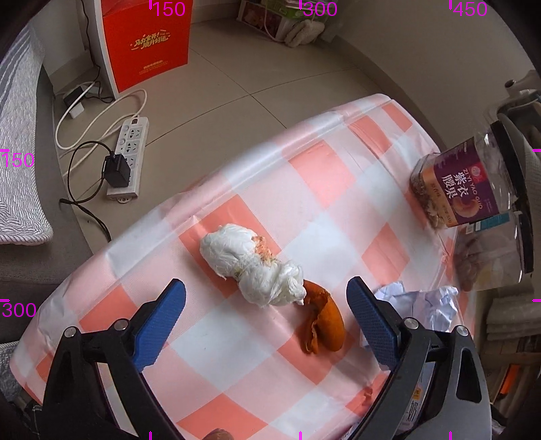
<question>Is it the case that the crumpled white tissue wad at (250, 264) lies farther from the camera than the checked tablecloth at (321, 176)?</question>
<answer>No.</answer>
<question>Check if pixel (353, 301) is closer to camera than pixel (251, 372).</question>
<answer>Yes.</answer>
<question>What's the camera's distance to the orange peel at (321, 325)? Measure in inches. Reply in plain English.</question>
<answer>Close to 5.4 in.</answer>
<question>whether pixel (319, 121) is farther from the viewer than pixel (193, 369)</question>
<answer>Yes.</answer>
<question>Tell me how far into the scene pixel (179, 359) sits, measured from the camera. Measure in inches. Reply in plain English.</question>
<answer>I'd estimate 4.6 in.</answer>
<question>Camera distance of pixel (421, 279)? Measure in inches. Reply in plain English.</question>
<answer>Somewhere near 7.7 in.</answer>
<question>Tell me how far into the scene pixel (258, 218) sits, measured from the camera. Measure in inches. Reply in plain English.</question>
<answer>The depth is 6.3 in.</answer>
